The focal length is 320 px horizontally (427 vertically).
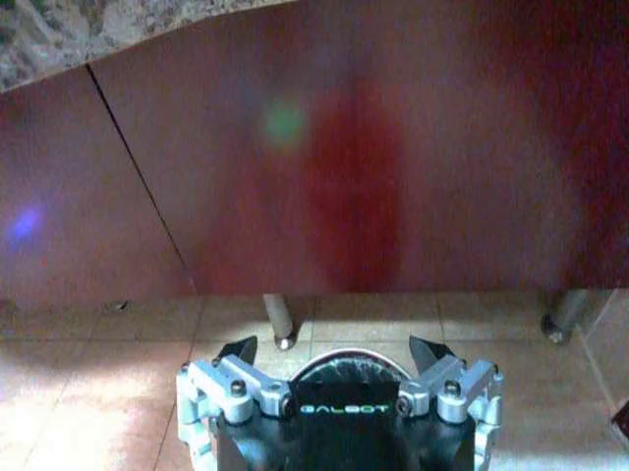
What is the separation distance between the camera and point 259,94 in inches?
15.09

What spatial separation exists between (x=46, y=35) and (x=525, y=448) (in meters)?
0.79

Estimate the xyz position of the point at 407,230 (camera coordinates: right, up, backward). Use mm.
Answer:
(134, 13, -482)

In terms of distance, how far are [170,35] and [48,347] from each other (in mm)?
856

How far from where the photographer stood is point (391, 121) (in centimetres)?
38.7

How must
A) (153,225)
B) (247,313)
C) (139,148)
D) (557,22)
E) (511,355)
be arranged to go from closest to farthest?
(557,22) → (139,148) → (153,225) → (511,355) → (247,313)

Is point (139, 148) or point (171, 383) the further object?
point (171, 383)

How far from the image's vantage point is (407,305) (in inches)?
29.67

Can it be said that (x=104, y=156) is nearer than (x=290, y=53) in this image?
No

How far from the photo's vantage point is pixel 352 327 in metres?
0.75

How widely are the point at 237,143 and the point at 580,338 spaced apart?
0.74 m

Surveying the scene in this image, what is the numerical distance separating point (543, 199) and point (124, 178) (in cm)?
59.6

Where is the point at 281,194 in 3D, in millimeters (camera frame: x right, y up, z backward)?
(-53, 51, -465)

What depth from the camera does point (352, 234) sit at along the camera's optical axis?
0.50m

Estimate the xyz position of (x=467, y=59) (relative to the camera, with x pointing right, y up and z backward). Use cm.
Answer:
(15.9, 14.6, -33.9)

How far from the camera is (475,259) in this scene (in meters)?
0.50

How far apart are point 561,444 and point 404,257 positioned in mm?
397

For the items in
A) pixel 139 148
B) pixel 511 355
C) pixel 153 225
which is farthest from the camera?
pixel 511 355

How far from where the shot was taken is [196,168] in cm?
45.4

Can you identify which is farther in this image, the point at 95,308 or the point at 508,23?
the point at 95,308

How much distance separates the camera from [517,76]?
1.128 feet

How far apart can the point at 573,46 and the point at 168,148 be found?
0.48 meters

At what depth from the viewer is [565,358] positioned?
2.125 ft
